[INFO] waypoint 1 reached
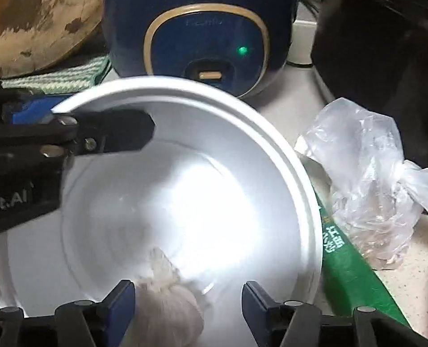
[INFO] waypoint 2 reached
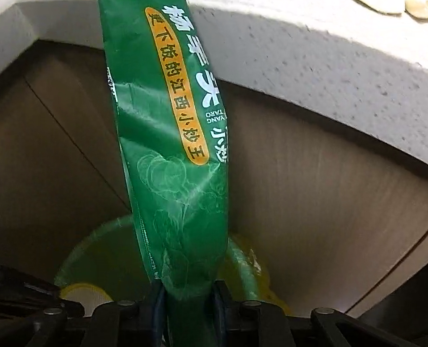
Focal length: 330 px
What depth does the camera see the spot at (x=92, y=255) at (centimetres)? Judging by eye, the spot at (x=92, y=255) is 49 cm from the camera.
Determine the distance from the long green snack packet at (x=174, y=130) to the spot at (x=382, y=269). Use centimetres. As the crow flies, the long green snack packet at (x=174, y=130) to the spot at (x=382, y=269) is 25 cm.
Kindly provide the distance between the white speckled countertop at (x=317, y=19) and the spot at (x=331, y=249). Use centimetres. The vector from the white speckled countertop at (x=317, y=19) to the spot at (x=331, y=249) has a length of 22 cm.
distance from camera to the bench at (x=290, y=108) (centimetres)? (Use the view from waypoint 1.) The distance between the lens and the bench at (x=290, y=108) is 42 cm.
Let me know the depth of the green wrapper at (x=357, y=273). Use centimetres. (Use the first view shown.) The distance between the lens and the green wrapper at (x=357, y=273) is 20 cm.
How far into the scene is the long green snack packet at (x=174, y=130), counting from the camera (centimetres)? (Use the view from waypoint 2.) The long green snack packet at (x=174, y=130) sits 13 cm from the camera.
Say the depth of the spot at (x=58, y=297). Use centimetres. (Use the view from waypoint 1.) The distance from the camera to the spot at (x=58, y=297) comes out to 13 cm.
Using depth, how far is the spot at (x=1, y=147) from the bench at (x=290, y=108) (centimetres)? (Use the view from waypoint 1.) Measured in 3D, the distance from the spot at (x=1, y=147) to the bench at (x=290, y=108) is 38 cm.
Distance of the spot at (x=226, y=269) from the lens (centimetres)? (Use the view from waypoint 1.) The distance from the camera to the spot at (x=226, y=269) comes out to 15 cm.
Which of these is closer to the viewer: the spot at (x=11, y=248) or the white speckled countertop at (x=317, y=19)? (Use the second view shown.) Of the spot at (x=11, y=248) and the white speckled countertop at (x=317, y=19), the lower depth value goes to the white speckled countertop at (x=317, y=19).
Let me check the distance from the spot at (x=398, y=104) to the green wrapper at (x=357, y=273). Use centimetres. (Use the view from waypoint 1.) The spot at (x=398, y=104) and the green wrapper at (x=357, y=273) are 16 cm apart.
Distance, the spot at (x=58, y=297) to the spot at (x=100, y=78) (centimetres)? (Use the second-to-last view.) Measured point to point, the spot at (x=58, y=297) and the spot at (x=100, y=78) are 39 cm apart.
